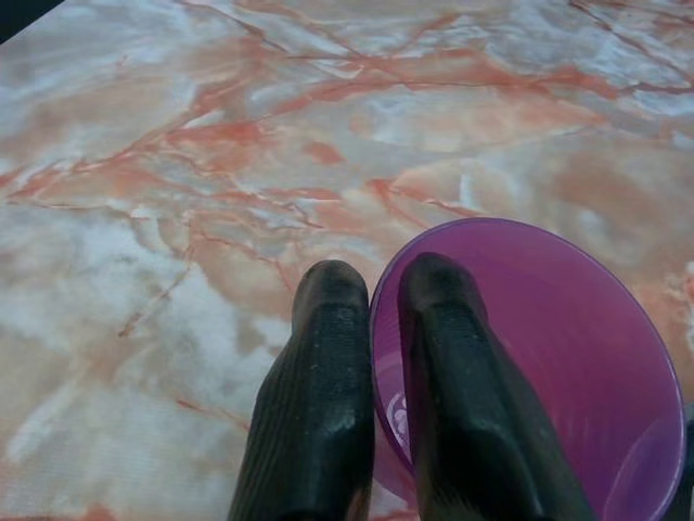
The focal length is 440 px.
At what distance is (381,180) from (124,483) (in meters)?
0.200

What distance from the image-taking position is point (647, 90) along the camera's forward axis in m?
0.394

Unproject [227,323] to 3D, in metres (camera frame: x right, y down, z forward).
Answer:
(-0.056, 0.028, 0.195)

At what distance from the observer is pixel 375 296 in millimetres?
102

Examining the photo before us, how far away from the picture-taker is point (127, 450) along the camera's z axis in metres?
0.158

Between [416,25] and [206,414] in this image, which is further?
[416,25]

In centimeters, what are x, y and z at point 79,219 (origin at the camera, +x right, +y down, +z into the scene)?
(-14.2, -2.1, 22.6)

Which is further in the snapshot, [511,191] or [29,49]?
[29,49]

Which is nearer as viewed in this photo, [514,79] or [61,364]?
[61,364]

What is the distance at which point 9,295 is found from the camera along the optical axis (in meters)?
0.194

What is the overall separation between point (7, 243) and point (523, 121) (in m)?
0.338

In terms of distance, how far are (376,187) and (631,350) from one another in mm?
176

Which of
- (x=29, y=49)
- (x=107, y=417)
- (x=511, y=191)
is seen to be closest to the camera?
(x=107, y=417)

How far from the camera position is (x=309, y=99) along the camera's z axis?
325 mm

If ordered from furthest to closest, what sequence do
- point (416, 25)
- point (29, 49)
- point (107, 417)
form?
point (416, 25) → point (29, 49) → point (107, 417)

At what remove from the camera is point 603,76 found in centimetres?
40.4

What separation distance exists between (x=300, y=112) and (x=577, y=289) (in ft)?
0.788

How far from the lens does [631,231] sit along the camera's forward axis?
0.264m

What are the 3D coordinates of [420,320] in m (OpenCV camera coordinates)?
(0.011, 0.010, 0.074)

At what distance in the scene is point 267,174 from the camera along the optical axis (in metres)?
0.264

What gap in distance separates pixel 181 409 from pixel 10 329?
8.5 centimetres

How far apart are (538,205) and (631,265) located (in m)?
0.061

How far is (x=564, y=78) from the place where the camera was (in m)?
0.392
